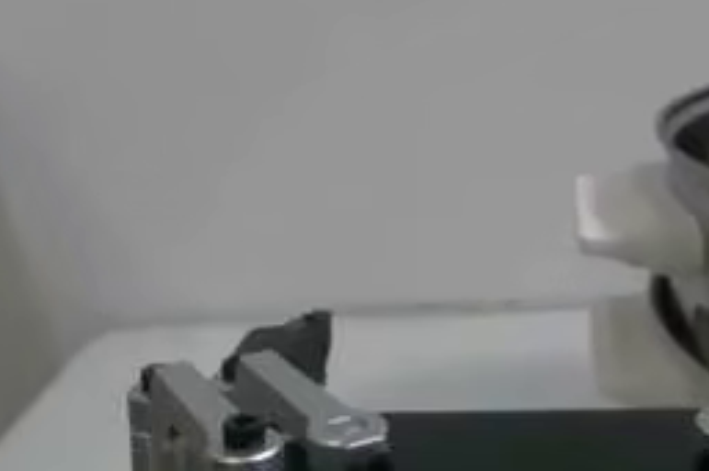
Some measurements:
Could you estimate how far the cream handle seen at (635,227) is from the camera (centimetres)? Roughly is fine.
Around 34 centimetres
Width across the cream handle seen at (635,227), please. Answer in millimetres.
Around 46 millimetres
